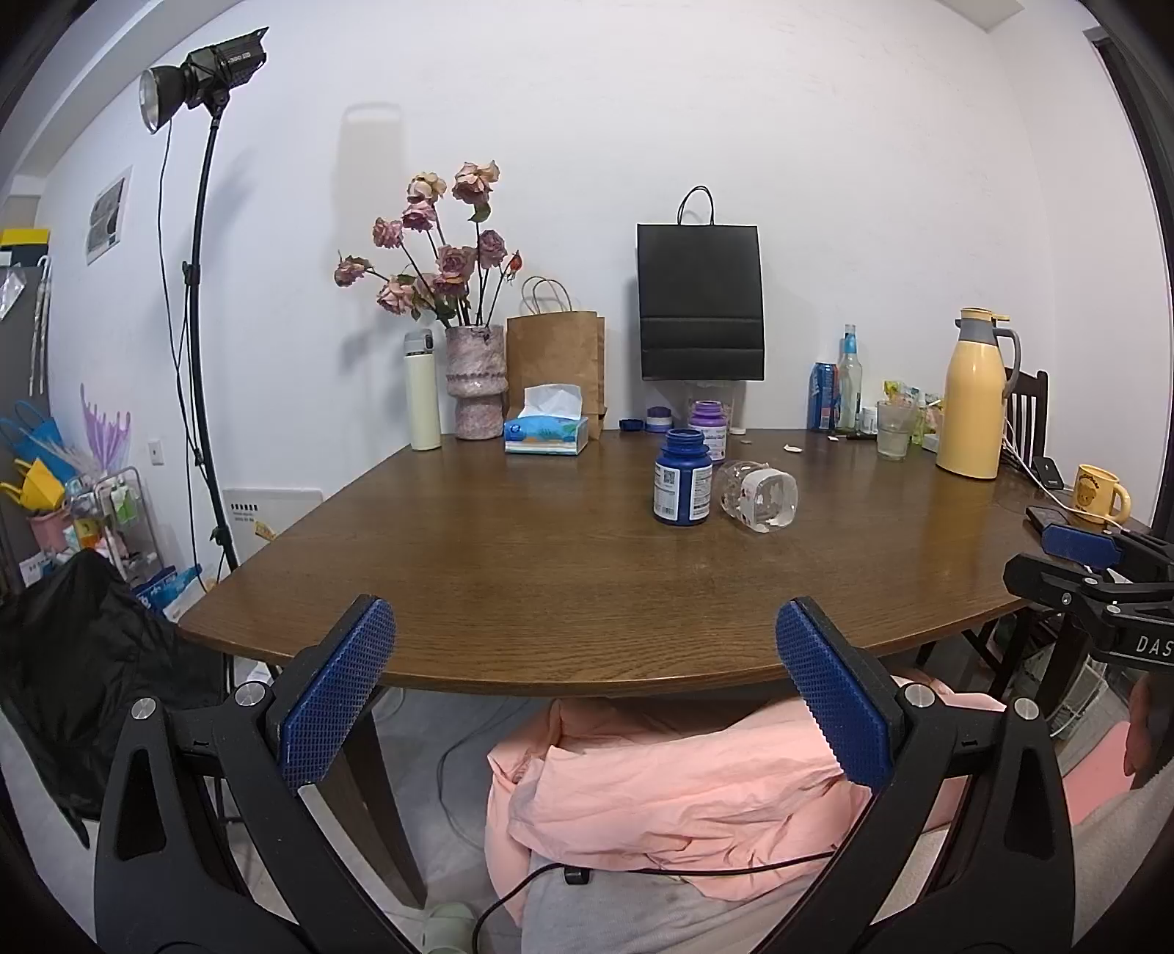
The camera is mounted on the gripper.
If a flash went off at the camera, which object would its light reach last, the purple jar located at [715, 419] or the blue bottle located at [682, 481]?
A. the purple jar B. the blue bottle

A

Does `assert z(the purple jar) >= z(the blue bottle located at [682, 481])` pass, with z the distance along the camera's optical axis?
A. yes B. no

A

